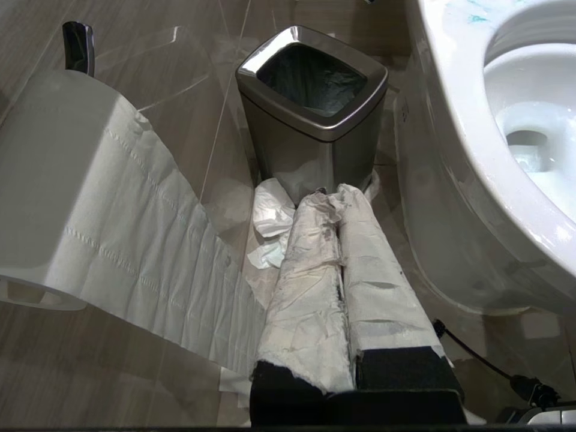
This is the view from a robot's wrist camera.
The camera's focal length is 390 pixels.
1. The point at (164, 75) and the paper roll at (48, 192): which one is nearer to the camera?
The paper roll at (48, 192)
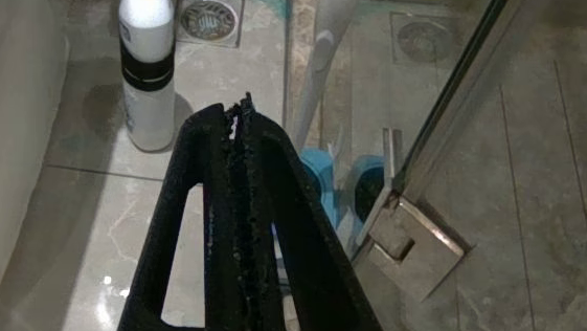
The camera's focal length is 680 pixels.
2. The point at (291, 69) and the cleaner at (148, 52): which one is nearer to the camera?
The cleaner at (148, 52)
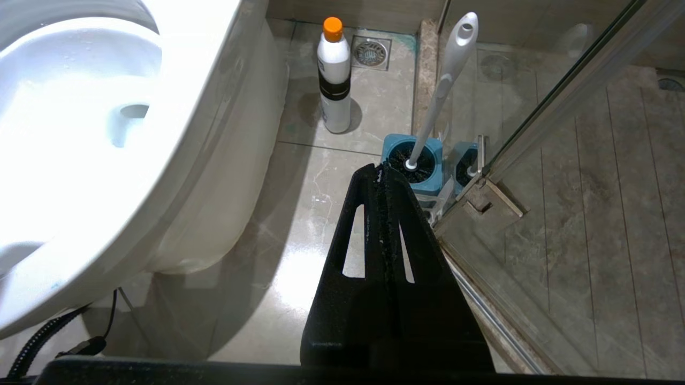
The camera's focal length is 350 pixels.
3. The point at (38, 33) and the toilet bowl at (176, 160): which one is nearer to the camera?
The toilet bowl at (176, 160)
